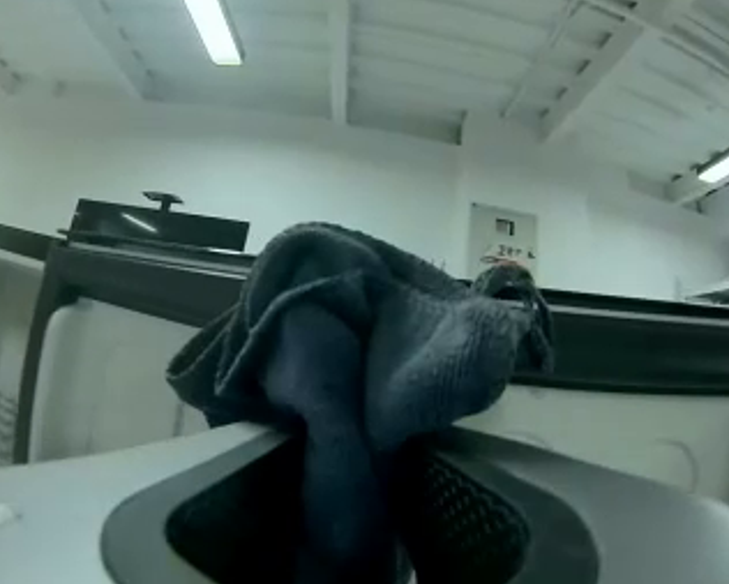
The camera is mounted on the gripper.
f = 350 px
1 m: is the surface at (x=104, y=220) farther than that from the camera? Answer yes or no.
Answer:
Yes
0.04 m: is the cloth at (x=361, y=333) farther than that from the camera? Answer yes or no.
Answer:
Yes
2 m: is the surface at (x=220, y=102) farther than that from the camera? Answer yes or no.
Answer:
Yes
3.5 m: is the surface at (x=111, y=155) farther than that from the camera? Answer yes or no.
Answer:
No
